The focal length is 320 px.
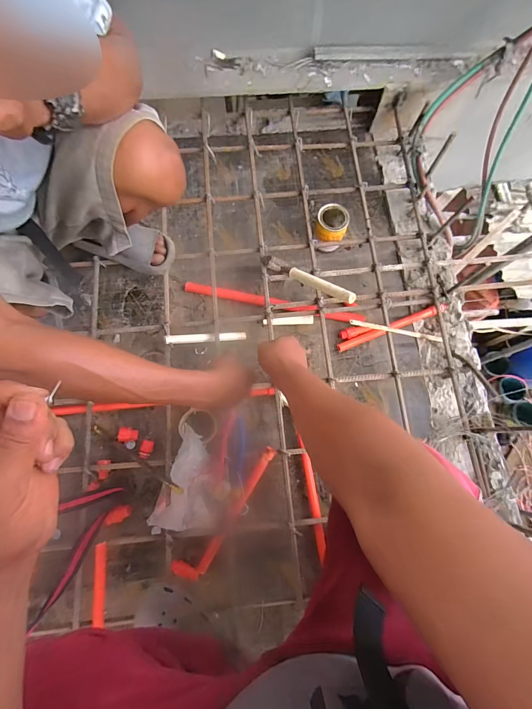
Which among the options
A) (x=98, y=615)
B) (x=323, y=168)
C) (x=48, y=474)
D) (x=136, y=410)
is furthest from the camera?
(x=323, y=168)

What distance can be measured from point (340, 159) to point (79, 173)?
0.842m

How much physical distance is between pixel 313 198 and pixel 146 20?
0.598m

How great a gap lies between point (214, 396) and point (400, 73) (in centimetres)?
107.1

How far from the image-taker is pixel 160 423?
2.716ft

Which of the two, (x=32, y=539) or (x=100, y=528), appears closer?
(x=32, y=539)

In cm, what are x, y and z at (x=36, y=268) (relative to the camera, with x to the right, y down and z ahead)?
(-47.1, -17.6, 66.7)

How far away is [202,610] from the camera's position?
0.658 metres

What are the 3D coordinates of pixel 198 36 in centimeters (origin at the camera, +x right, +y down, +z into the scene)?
(-17.9, -84.7, 86.5)

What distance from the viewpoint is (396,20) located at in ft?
2.839

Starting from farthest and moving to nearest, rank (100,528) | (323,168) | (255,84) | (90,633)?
(323,168) > (255,84) > (100,528) > (90,633)

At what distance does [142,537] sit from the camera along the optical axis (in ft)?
2.405

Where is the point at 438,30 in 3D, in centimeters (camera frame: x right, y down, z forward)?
(46.1, -86.6, 86.7)

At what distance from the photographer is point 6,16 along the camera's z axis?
0.335m

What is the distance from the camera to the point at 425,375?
34.11 inches

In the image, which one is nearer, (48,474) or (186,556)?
(48,474)

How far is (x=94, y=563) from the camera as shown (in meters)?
0.680

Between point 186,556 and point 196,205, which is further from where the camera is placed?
point 196,205

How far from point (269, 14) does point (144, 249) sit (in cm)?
71.2

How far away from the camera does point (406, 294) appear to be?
90.3cm

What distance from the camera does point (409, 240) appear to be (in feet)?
3.052

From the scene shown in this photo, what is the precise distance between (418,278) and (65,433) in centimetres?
93.0

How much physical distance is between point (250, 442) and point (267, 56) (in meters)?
1.072
